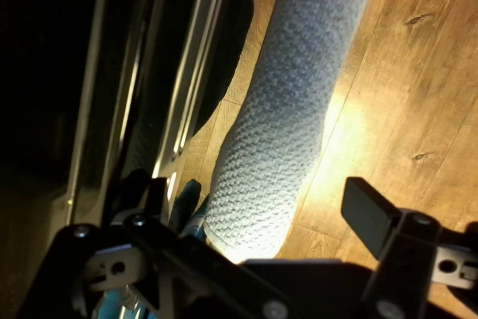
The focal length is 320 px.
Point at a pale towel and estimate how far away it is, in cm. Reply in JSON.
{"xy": [278, 133], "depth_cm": 16.5}
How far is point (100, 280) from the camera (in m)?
0.112
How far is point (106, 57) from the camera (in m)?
0.115
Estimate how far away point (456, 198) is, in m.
0.930
